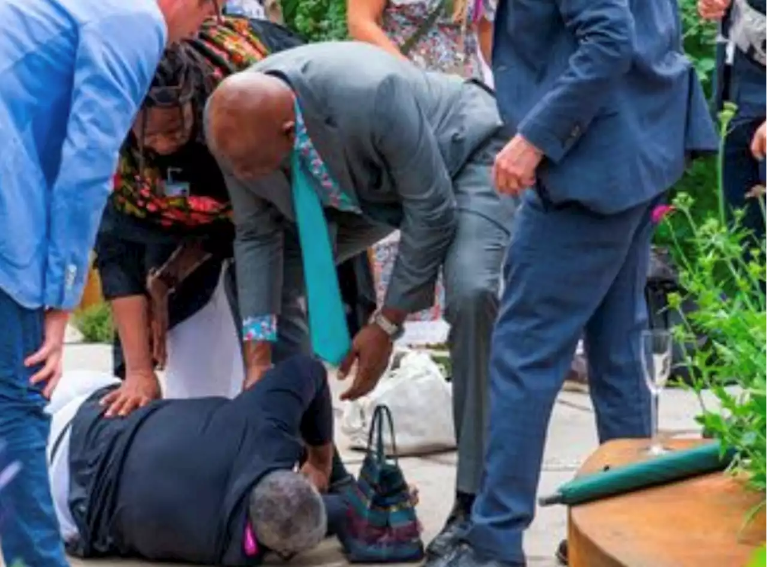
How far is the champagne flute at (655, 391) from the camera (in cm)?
645.3
